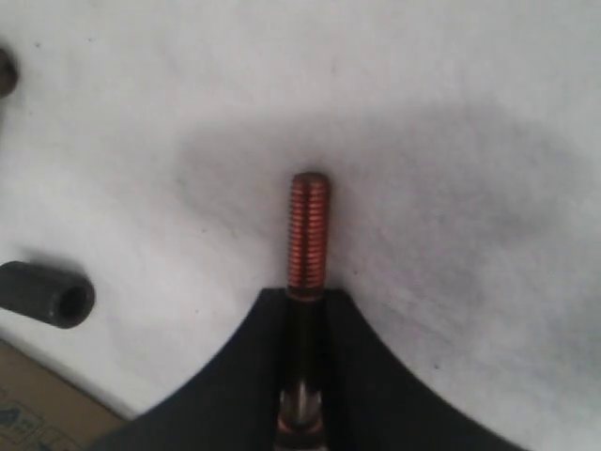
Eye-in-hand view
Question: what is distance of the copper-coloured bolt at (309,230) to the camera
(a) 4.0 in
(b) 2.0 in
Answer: a

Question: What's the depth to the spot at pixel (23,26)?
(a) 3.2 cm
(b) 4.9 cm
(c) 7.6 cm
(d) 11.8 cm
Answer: d

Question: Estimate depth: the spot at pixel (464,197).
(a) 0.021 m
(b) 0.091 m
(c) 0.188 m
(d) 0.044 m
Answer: b

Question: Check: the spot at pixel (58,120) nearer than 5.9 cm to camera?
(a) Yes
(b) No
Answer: b

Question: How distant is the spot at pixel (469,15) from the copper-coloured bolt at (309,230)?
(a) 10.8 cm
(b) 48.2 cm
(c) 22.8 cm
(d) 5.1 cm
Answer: d

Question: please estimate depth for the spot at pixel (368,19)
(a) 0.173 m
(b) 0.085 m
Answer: b

